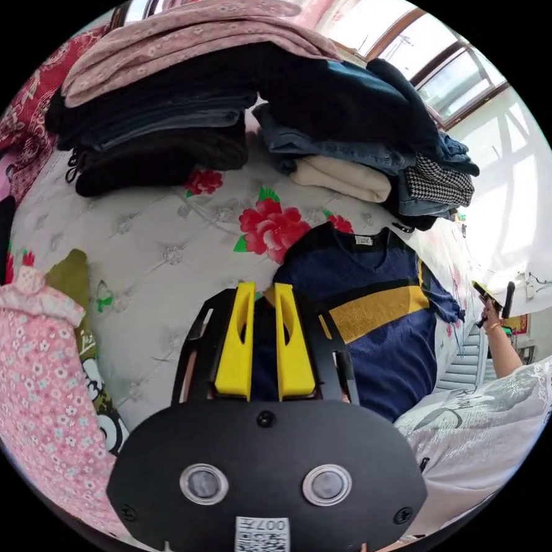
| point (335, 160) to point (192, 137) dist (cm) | 34.4 |
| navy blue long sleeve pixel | (379, 328) |
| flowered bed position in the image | (156, 254) |
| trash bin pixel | not in the image |
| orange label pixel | no orange label in this image |
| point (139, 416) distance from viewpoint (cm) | 20.3 |
